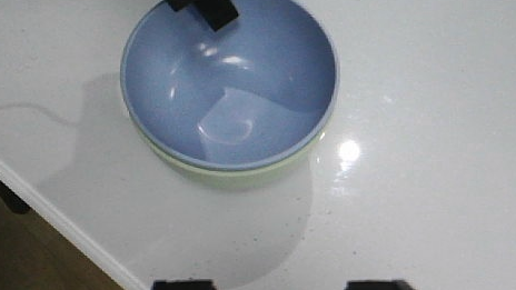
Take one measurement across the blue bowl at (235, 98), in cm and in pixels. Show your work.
Physical span ≈ 13.4 cm
Edge pixels: (129, 110), (332, 49)
Span in pixels = √((332 - 129)² + (110 - 49)²) = 212 px
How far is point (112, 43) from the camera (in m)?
0.45
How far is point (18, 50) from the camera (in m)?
0.44
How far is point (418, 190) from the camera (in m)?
0.39
